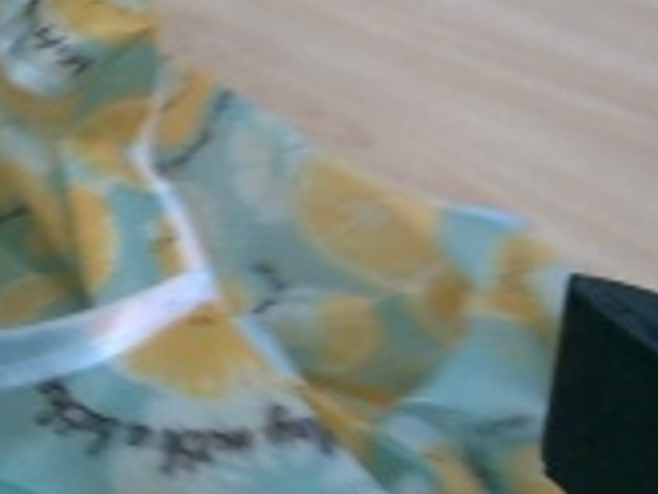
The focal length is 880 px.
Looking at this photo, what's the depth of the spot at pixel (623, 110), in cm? Depth: 38.7 cm.
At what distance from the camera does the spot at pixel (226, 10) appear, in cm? The spot at pixel (226, 10) sits about 41.8 cm away.
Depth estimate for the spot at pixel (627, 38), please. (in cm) It's 42.0 cm away.
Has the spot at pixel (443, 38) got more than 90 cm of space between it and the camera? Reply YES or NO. NO
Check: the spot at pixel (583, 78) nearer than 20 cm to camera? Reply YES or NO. NO
